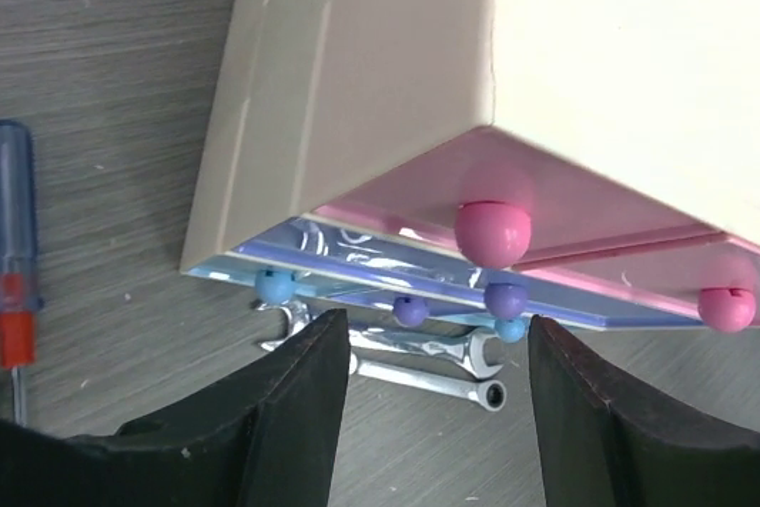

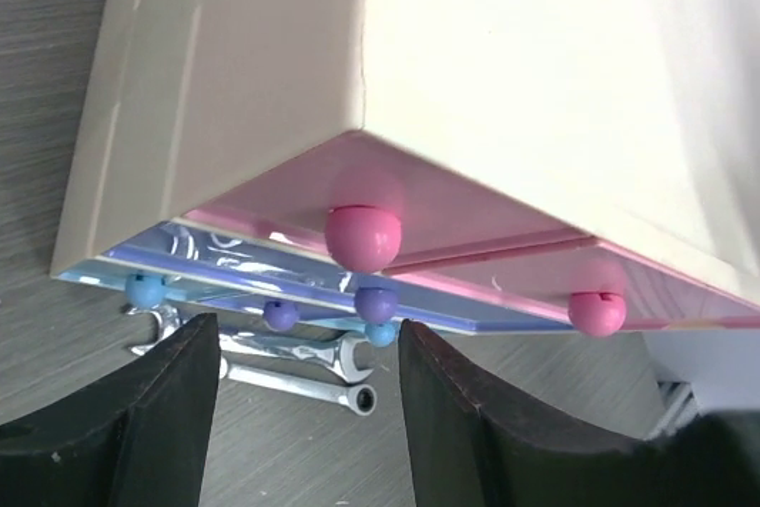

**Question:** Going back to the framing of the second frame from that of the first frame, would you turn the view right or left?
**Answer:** right

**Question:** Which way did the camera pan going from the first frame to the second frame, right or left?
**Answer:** right

